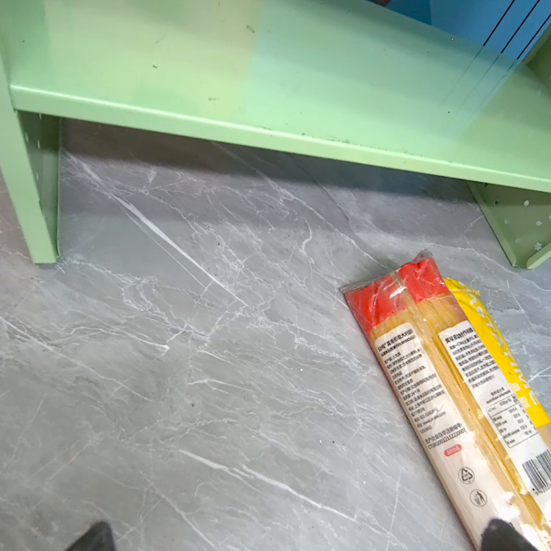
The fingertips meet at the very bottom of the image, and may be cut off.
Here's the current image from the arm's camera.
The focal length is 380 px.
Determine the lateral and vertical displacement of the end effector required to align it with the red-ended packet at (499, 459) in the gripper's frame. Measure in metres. 0.146 metres to the right / 0.114 metres down.
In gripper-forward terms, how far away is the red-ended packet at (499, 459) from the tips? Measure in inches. 5.5 inches.
